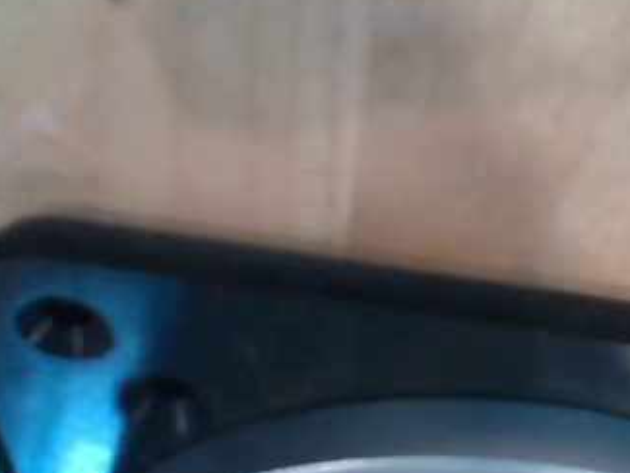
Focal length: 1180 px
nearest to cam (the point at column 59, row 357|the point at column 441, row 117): the point at column 441, row 117
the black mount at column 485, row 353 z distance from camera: 0.127 metres
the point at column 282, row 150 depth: 0.117 metres
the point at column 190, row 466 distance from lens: 0.143 metres
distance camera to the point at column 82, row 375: 0.140 metres
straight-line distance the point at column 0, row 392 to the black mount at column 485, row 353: 0.060 metres
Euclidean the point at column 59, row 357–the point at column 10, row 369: 0.007 metres
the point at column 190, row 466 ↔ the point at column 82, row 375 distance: 0.017 metres
